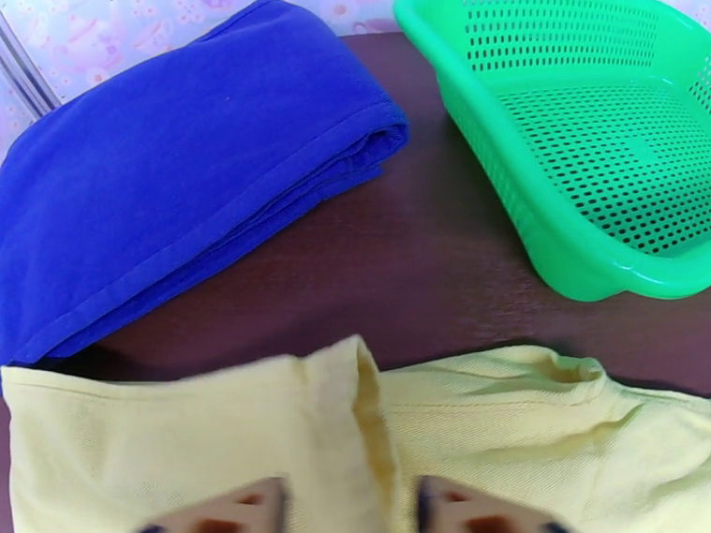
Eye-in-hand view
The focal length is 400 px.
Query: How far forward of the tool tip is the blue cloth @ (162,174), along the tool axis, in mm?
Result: 170 millimetres from the fingertips.
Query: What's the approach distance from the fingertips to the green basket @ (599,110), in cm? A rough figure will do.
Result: Roughly 24 centimetres ahead of the tips.
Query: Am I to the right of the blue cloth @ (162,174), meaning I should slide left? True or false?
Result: true
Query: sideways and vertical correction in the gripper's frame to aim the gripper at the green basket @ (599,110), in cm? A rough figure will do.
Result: Move 21 centimetres to the right and 10 centimetres up.
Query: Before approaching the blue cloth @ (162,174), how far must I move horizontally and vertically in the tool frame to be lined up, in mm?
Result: The in-plane displacement from the gripper axis to the blue cloth @ (162,174) amounts to 124 millimetres to the left and 51 millimetres up.
